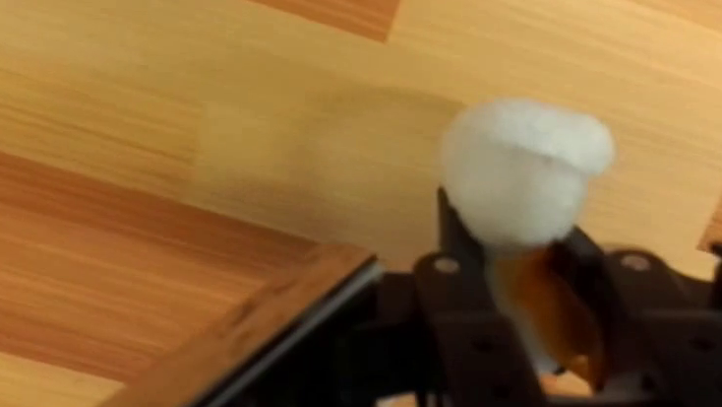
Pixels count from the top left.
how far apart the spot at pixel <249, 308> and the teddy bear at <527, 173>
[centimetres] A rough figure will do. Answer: 7 cm.
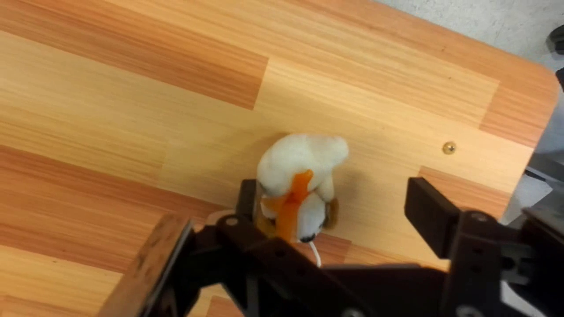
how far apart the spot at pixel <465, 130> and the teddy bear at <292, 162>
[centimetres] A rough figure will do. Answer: 13 cm.
